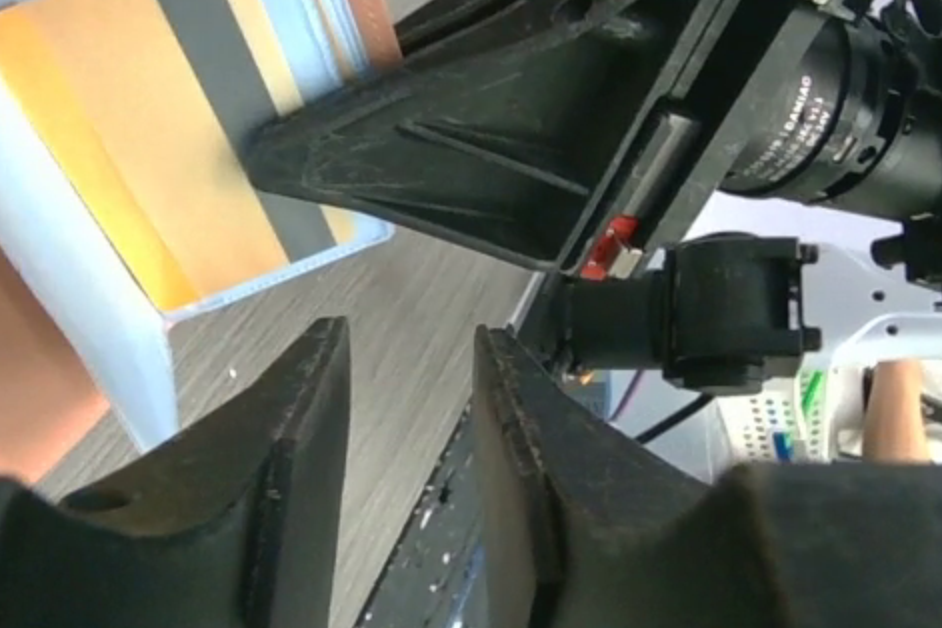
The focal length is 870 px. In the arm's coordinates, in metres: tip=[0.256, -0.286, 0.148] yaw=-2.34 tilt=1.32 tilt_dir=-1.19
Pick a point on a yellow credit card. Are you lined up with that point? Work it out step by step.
Yellow credit card: pixel (137, 57)
Spot straight below the gripper: (137, 350)
Error right in the picture ≈ -0.018 m
Error up in the picture ≈ 0.056 m
Picture right, in the arm's axes = (cos(yaw), sin(yaw)) = (cos(-2.34), sin(-2.34)) = (-0.696, -0.718)
Picture up, in the arm's axes = (-sin(yaw), cos(yaw)) = (0.718, -0.696)
Move = error right × picture right + error up × picture up = -0.018 × (-0.696, -0.718) + 0.056 × (0.718, -0.696) = (0.053, -0.026) m
Goal = tip + move = (0.256, -0.286) + (0.053, -0.026) = (0.309, -0.312) m
Distance to move = √(0.053² + (-0.026)²) = 0.059 m
Lined up (within 0.02 m)? 0.059 ≥ 0.02, so no
